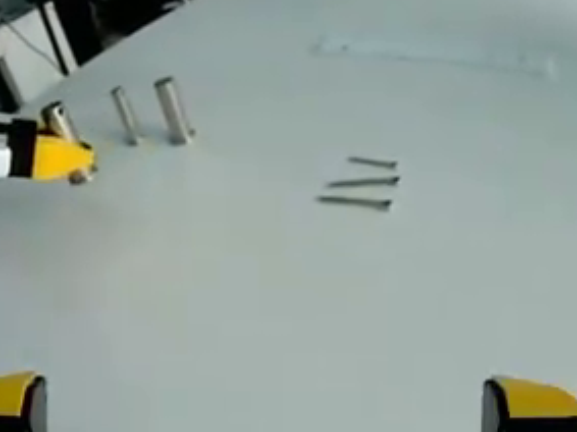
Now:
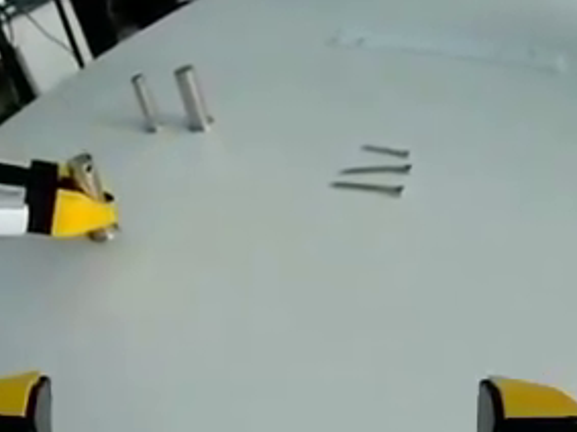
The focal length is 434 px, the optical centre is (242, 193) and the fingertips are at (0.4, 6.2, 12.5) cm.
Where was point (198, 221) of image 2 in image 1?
[181, 235]
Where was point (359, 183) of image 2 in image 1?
[346, 197]
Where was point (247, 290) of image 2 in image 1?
[233, 306]
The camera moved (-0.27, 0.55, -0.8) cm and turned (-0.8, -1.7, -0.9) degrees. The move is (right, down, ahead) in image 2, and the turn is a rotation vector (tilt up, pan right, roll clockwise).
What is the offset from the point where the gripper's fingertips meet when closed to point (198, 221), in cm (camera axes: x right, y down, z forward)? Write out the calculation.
Match in image 1: (181, 235)
Lens distortion: small
With the camera's turn undone = (181, 235) rotated by (0.8, 1.7, 0.9) degrees = (194, 228)
Shift in y = 228 − 221 = 7 px, too small to triangulate
Depth by eye ≈ 32.0 cm
Right of the camera = (x − centre x) × depth ÷ focal length = (198 − 242) × 32.0 ÷ 434 = -3.2 cm
Down from the camera = (y − centre y) × depth ÷ focal length = (221 − 193) × 32.0 ÷ 434 = 2.1 cm
Offset = (right, down, depth) − fingertips = (-3.2, 2.1, 32.0) − (0.4, 6.2, 12.5) = (-3.6, -4.1, 19.5) cm
If I closed now, would that point be between the fingertips? no
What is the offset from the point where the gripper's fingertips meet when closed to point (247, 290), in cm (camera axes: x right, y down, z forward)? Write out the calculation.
Match in image 1: (233, 306)
Lens distortion: too large to triangulate
Depth by eye ≈ 25.9 cm
Right of the camera = (x − centre x) × depth ÷ focal length = (247 − 242) × 25.9 ÷ 434 = 0.3 cm
Down from the camera = (y − centre y) × depth ÷ focal length = (290 − 193) × 25.9 ÷ 434 = 5.8 cm
Offset = (right, down, depth) − fingertips = (0.3, 5.8, 25.9) − (0.4, 6.2, 12.5) = (-0.1, -0.4, 13.4) cm
If I closed now, would that point be between the fingertips? no
